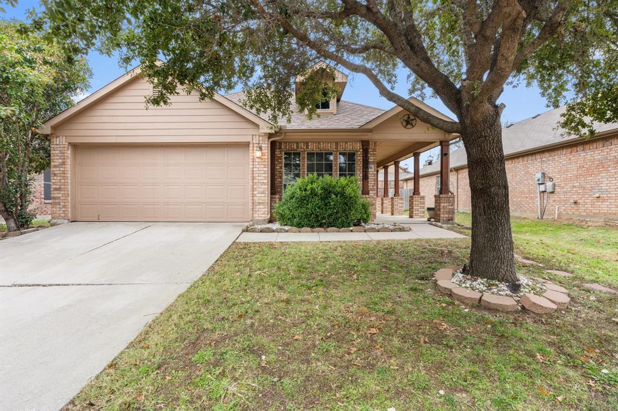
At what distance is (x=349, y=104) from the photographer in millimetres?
11195

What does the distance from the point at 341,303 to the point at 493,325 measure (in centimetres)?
150

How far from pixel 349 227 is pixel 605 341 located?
17.3 feet

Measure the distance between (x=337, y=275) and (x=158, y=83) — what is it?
13.5 ft

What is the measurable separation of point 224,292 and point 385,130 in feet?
24.5

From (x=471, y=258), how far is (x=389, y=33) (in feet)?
10.8

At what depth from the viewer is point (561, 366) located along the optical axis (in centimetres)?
199

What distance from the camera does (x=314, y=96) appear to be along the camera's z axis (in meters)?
5.25

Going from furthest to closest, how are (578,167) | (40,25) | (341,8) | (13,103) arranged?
(578,167)
(13,103)
(341,8)
(40,25)

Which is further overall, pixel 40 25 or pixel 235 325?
pixel 40 25

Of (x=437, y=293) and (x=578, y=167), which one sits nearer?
(x=437, y=293)

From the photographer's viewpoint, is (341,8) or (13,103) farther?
(13,103)

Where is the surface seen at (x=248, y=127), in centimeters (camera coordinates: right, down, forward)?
(-185, -239, 800)

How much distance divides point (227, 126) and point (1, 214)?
20.4 ft

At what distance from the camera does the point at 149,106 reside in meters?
8.10

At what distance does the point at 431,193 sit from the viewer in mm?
20672

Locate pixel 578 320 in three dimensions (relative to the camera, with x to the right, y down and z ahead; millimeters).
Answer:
(2707, 1155, 2631)

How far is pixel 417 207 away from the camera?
10.7 metres

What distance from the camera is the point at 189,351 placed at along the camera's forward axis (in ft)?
7.06

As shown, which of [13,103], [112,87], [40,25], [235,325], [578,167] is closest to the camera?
[235,325]

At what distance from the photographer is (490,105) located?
3336 mm

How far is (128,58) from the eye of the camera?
405 cm

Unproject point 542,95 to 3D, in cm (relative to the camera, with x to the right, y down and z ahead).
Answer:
(436, -206, 489)
